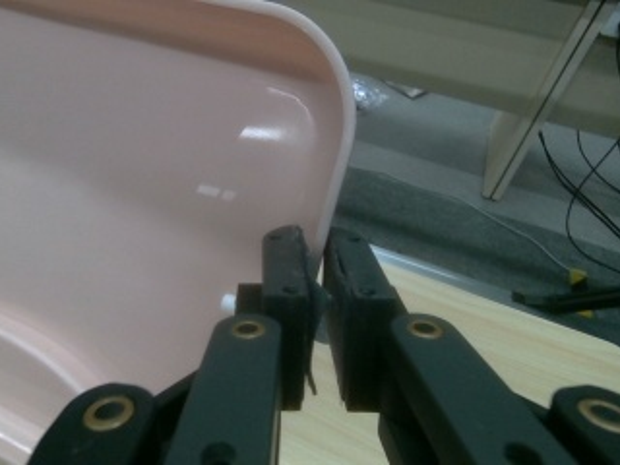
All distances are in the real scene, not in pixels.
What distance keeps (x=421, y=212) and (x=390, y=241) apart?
0.631ft

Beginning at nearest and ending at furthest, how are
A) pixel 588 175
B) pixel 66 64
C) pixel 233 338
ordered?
pixel 233 338
pixel 66 64
pixel 588 175

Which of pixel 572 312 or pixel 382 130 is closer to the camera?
pixel 572 312

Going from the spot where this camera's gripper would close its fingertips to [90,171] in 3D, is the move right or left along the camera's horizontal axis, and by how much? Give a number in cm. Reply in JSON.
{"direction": "left", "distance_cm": 9.0}

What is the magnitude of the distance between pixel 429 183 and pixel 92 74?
59.41 inches

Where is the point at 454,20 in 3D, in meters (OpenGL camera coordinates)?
(0.408, 0.604, -1.234)

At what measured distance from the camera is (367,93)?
6.437ft

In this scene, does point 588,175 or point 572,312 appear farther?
point 588,175

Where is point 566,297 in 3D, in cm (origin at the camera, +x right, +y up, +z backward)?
(65.4, -16.7, -113.8)

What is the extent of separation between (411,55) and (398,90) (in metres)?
0.779

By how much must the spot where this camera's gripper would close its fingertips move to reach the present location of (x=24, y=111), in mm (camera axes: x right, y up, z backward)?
(-121, 59, -57)

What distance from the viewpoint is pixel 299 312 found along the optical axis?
0.076 metres

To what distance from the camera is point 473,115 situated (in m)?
1.990

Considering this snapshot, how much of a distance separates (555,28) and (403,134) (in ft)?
2.268

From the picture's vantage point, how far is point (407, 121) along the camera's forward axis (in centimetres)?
188.5

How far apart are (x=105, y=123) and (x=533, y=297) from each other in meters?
1.269

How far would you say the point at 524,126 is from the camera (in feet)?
4.480

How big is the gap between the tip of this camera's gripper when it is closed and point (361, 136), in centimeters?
169.3

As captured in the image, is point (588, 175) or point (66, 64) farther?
point (588, 175)

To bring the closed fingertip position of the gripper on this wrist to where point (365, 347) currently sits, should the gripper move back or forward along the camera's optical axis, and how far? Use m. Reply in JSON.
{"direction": "back", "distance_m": 0.037}

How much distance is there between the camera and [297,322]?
0.076 metres

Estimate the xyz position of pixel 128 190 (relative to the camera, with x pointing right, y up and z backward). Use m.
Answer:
(-0.074, 0.017, -0.166)

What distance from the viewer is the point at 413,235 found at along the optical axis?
137.4cm

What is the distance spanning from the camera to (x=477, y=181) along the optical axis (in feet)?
5.305

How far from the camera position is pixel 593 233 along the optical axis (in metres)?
1.458

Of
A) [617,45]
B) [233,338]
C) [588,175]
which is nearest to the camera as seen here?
[233,338]
